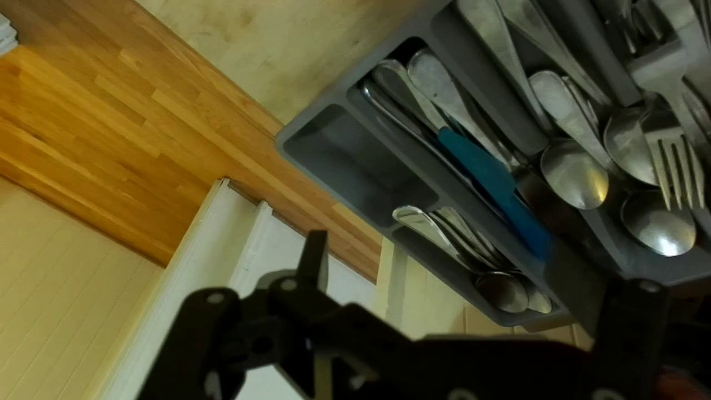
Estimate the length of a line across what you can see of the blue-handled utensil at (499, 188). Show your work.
Real size: about 2.3 cm
Endpoints: (490, 197), (513, 177)
Size in pixels = sqrt((513 - 490)^2 + (197 - 177)^2) = 30 px
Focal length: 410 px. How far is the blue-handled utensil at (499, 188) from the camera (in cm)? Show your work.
Depth = focal length * real size / size in pixels = 410 * 2.3 / 30 = 31.4 cm
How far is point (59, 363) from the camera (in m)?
1.837
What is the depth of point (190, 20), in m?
0.276
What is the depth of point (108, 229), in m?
2.125
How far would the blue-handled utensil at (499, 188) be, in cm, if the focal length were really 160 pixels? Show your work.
Depth = focal length * real size / size in pixels = 160 * 2.3 / 30 = 12.3 cm
